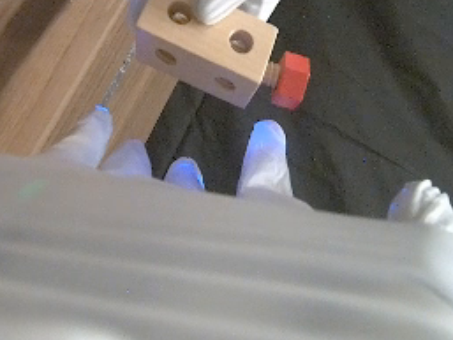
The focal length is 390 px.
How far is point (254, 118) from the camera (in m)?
0.688
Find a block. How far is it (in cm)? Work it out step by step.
Pixel: (212, 55)
Opposite edges: (141, 12), (265, 71)
Apparent span = sqrt((265 - 141)^2 + (71 - 12)^2) = 137 px
True span: about 6.4 cm
Distance = focal length * true span / apparent span = 390 * 6.4 / 137 = 18.2 cm
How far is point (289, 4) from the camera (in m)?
0.759
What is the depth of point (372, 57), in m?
0.748
